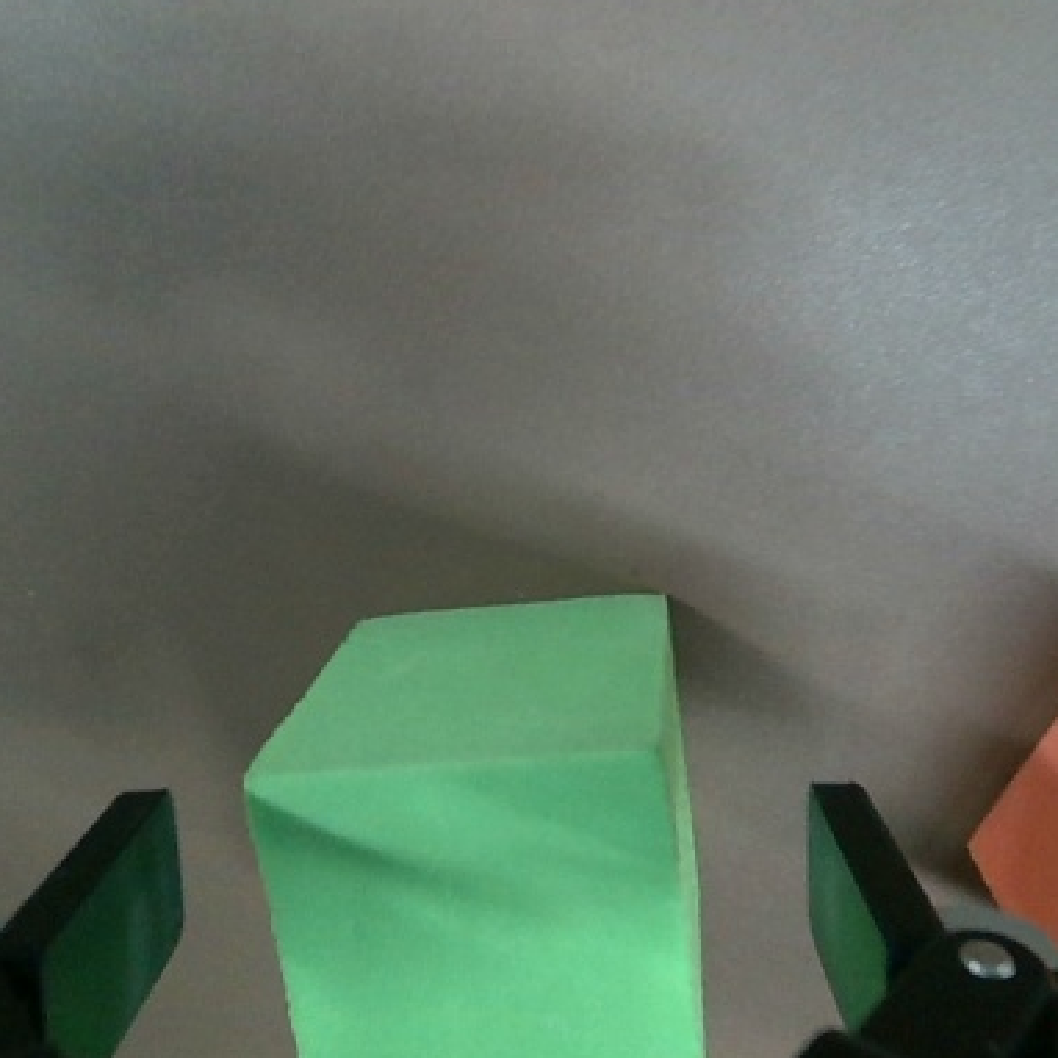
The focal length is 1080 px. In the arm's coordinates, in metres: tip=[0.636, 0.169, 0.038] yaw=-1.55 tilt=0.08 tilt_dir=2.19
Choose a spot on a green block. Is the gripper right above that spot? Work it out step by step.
Green block: pixel (469, 796)
Going straight down, the gripper lands at: (495, 801)
Gap right in the image ≈ -0.001 m
Gap up in the image ≈ 0.013 m
Image right, in the arm's axes = (cos(yaw), sin(yaw)) = (cos(-1.55), sin(-1.55)) = (0.021, -1.000)
Image up, in the arm's axes = (-sin(yaw), cos(yaw)) = (1.000, 0.021)
Move = gap right · image right + gap up · image up = -0.001 · (0.021, -1.000) + 0.013 · (1.000, 0.021) = (0.013, 0.001) m
Target = tip + move = (0.636, 0.169) + (0.013, 0.001) = (0.649, 0.170) m
Length of the move = √(0.013² + 0.001²) = 0.013 m
Lined up (within 0.02 m)? 0.013 < 0.02, so yes
